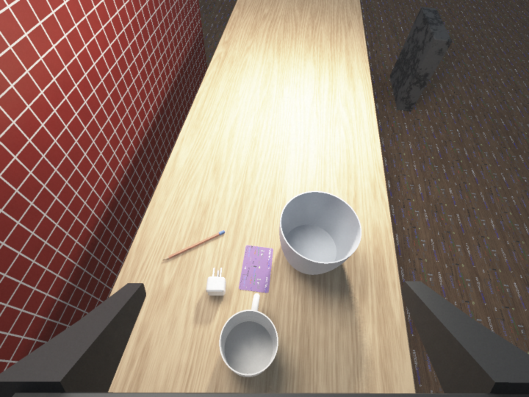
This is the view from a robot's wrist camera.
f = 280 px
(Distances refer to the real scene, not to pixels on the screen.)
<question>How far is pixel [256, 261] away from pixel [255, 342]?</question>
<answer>0.14 m.</answer>
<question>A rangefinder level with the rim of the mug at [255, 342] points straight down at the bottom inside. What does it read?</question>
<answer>0.08 m.</answer>
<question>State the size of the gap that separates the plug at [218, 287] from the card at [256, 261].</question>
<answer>0.02 m.</answer>
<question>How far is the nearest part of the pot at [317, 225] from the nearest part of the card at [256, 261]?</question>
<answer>0.02 m.</answer>
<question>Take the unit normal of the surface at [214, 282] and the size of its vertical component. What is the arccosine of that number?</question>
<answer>0 degrees.</answer>
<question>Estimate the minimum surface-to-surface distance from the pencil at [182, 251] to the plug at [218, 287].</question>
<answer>0.06 m.</answer>
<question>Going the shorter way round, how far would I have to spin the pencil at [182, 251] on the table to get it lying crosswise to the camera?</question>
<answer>30 degrees.</answer>
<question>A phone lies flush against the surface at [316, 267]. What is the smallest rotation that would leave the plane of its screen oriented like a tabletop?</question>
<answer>85 degrees.</answer>
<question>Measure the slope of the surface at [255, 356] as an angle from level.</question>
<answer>0 degrees.</answer>
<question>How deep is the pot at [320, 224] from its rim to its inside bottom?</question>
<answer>0.10 m.</answer>
